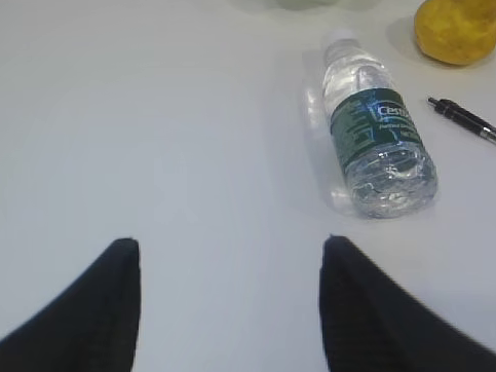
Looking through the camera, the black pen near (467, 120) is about 43 cm away.
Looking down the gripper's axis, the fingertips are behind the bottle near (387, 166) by 22 cm.
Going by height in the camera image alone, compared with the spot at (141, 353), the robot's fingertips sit higher.
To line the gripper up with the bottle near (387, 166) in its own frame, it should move 11 cm right and 7 cm down.
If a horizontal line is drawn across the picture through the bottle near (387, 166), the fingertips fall below it.
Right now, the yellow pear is 41 cm from the gripper tips.
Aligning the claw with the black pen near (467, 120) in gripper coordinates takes 21 cm right and 7 cm down.
